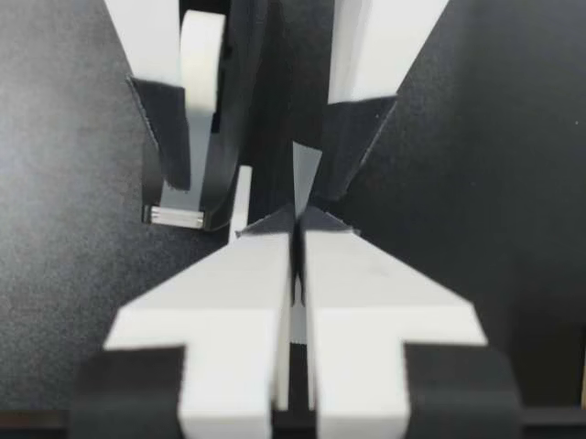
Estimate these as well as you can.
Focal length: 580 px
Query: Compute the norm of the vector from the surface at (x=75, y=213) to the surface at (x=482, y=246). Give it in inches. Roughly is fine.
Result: Somewhere around 10 inches.
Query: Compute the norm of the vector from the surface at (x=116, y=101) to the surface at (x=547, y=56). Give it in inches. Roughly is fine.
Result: Somewhere around 11 inches.
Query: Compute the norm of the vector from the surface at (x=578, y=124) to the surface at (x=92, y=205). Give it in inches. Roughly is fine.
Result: Somewhere around 12 inches.
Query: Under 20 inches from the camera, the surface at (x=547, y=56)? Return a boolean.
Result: true
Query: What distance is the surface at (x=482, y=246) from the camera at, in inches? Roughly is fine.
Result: It's 14 inches away.
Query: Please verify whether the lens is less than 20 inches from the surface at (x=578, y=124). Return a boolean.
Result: true
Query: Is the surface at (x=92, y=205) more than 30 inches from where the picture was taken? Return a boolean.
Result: false
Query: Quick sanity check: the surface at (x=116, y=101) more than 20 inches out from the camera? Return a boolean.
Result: false
